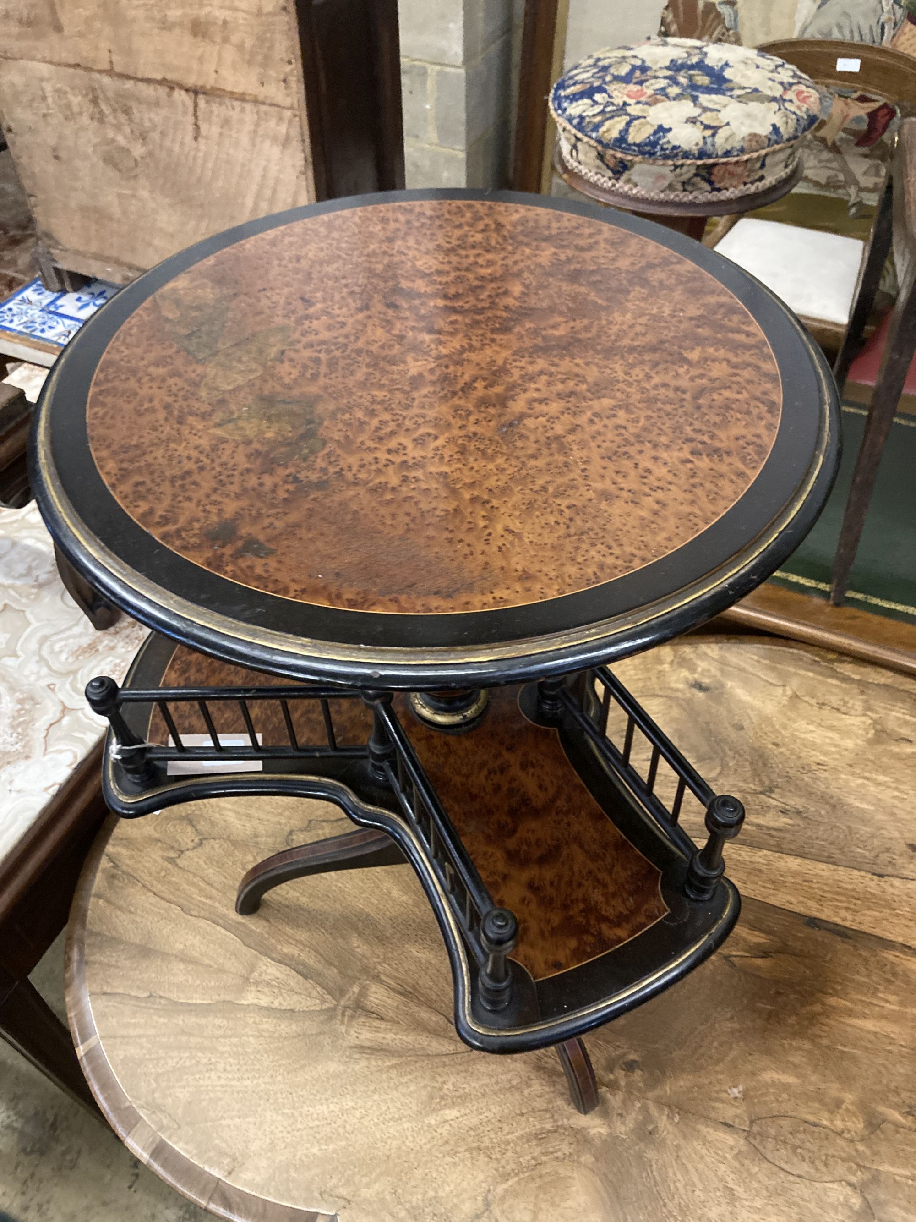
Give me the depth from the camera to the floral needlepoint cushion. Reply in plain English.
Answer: The depth of the floral needlepoint cushion is 1.513 meters.
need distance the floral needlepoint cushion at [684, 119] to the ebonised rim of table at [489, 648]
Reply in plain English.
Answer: A straight line from the floral needlepoint cushion at [684, 119] to the ebonised rim of table at [489, 648] would be 0.925 meters long.
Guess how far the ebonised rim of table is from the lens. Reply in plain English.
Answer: The camera depth at the ebonised rim of table is 0.850 meters.
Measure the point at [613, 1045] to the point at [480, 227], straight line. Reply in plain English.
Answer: The point at [613, 1045] and the point at [480, 227] are 0.782 meters apart.
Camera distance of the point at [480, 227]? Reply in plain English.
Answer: The camera sees the point at [480, 227] at a depth of 1.203 meters.
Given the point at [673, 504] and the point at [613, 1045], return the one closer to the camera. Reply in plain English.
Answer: Between the point at [613, 1045] and the point at [673, 504], the nearer to the camera turns out to be the point at [673, 504].
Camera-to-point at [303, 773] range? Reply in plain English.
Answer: The range from the camera to the point at [303, 773] is 1.120 meters.
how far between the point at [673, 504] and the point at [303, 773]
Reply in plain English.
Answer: The point at [303, 773] lies at a distance from the point at [673, 504] of about 0.408 meters.
